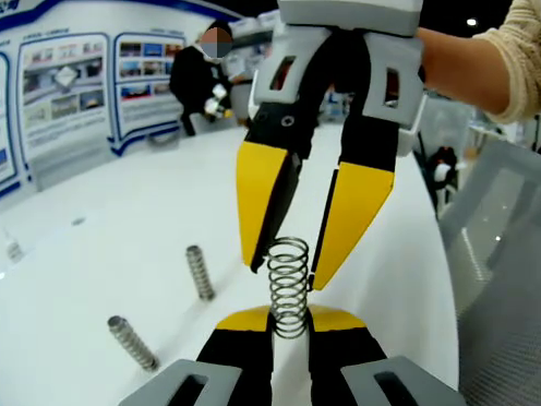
* **the point at (335, 191) camera range:** 75 millimetres
* **proximity winner the point at (244, 326) vs the point at (296, 379):** the point at (244, 326)
* **farther object (the point at (269, 20) | the point at (255, 141)):** the point at (269, 20)
* **far object the point at (409, 50) vs the point at (411, 264):** the point at (411, 264)
* **distance from the point at (244, 326) to the point at (411, 264):** 215 millimetres
